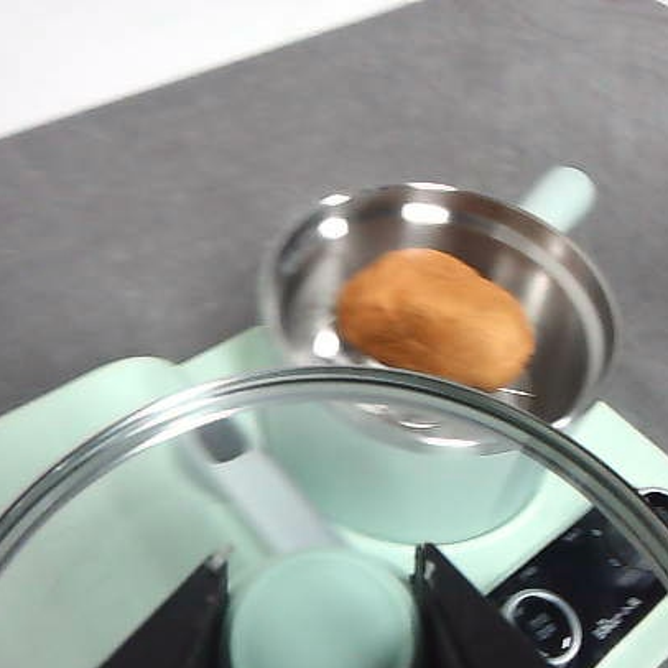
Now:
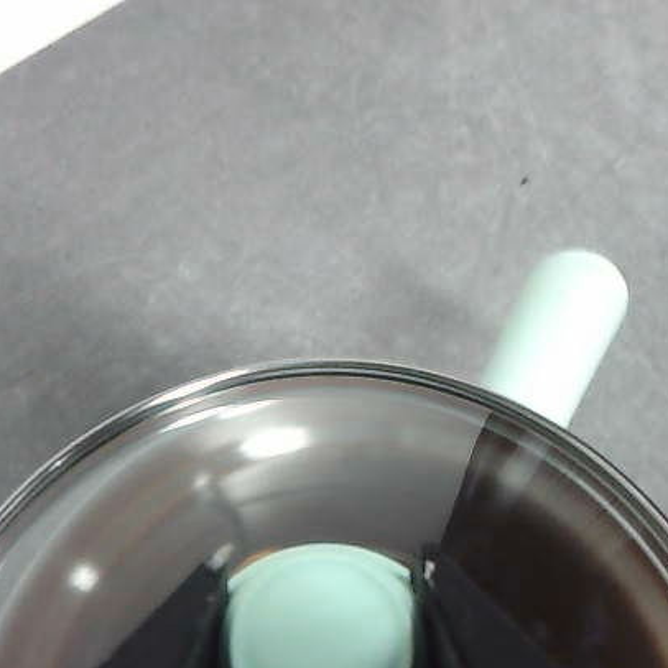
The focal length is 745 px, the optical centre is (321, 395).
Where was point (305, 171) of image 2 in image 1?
[402, 157]
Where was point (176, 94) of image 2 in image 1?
[322, 102]
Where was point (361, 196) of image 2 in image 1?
[437, 176]
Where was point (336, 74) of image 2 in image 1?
[429, 107]
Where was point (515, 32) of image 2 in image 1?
[553, 102]
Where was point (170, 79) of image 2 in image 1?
[319, 93]
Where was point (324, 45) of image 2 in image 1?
[423, 90]
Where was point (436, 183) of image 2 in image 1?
[487, 177]
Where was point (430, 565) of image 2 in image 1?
on the gripper
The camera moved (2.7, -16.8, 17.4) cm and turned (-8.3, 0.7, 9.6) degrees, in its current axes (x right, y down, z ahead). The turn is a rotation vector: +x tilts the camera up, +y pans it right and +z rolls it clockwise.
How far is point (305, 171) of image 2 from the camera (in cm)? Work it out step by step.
Match in image 1: (402, 157)
Lens distortion: small
With the camera's turn undone = (402, 157) rotated by (8.3, -0.7, -9.6) degrees = (345, 22)
Shift in y = 22 - 171 = -149 px
Pixels from centre = 22 - 395 = -373 px
Depth = (focal length * move down - pixels from centre * move ahead) / shift = (745 * (-16.8) - (-373) * 17.4) / (-149) = (-12516 - (-6490.2)) / (-149) = -6025.8 / (-149) = 40.4 cm
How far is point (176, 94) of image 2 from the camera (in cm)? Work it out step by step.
Match in image 1: (322, 102)
Lens distortion: small
With the camera's turn undone = (322, 102) rotated by (8.3, -0.7, -9.6) degrees = (251, -26)
Shift in y = -26 - 94 = -120 px
Pixels from centre = -26 - 395 = -421 px
Depth = (focal length * move down - pixels from centre * move ahead) / shift = (745 * (-16.8) - (-421) * 17.4) / (-120) = (-12516 - (-7325.4)) / (-120) = -5190.6 / (-120) = 43.3 cm
